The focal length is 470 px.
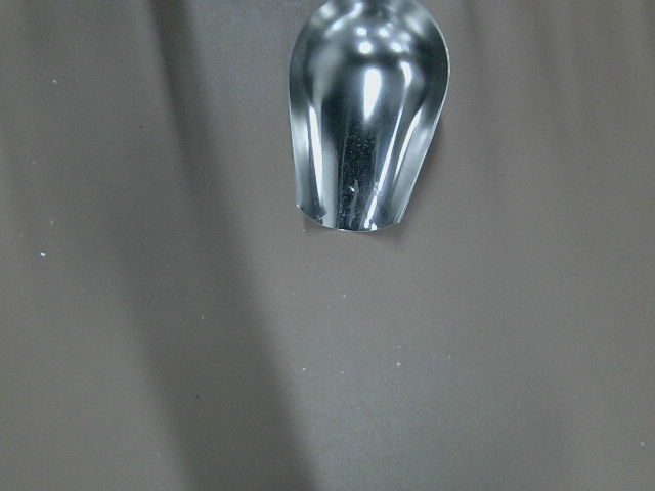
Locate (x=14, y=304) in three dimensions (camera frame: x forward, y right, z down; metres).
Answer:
(0.337, -0.224, 0.043)

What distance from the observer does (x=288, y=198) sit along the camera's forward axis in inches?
13.05

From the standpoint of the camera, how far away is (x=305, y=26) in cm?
29.9

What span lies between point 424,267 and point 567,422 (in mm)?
158

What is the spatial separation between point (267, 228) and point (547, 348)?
21.9 cm

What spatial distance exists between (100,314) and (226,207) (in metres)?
0.119

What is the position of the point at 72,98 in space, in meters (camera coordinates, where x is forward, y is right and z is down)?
(0.324, -0.176, -0.100)

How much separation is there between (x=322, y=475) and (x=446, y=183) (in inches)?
9.09

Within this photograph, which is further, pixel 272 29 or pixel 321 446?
pixel 321 446

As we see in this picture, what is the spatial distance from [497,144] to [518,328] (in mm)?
132

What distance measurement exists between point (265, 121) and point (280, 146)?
20 mm

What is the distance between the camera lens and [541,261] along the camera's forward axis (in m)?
0.336

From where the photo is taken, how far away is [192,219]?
1.090ft

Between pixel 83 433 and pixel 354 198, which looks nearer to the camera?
pixel 354 198

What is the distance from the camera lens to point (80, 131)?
32.6cm

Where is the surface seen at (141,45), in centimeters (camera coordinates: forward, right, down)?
(32.2, -12.7, -13.5)

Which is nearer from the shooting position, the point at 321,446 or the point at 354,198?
the point at 354,198

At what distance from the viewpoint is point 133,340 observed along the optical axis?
0.340m

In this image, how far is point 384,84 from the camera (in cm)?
30.2

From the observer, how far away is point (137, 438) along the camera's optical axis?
34.6cm

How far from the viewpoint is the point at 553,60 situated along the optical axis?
32.4 cm
